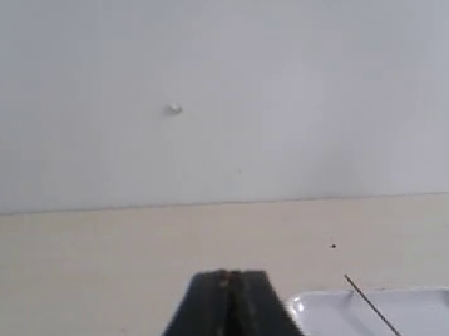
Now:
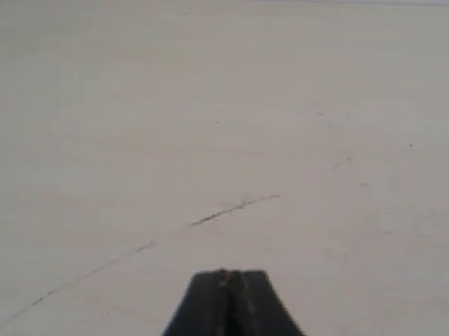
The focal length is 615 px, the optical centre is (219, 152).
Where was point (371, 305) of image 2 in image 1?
out of view
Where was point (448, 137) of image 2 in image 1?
out of view
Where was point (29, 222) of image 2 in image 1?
out of view
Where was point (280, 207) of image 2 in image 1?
out of view
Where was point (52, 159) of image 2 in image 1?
out of view
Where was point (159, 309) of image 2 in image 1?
out of view
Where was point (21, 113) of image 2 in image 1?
out of view
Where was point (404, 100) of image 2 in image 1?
hidden
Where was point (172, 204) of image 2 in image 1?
out of view
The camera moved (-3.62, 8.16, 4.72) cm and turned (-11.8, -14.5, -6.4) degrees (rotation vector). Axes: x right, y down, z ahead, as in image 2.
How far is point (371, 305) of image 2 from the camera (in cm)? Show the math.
Same point in image 1: out of view, so can't triangulate
Estimated depth ≈ 34.0 cm
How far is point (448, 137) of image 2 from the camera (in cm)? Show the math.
Same point in image 1: out of view, so can't triangulate
Estimated depth ≈ 47.7 cm
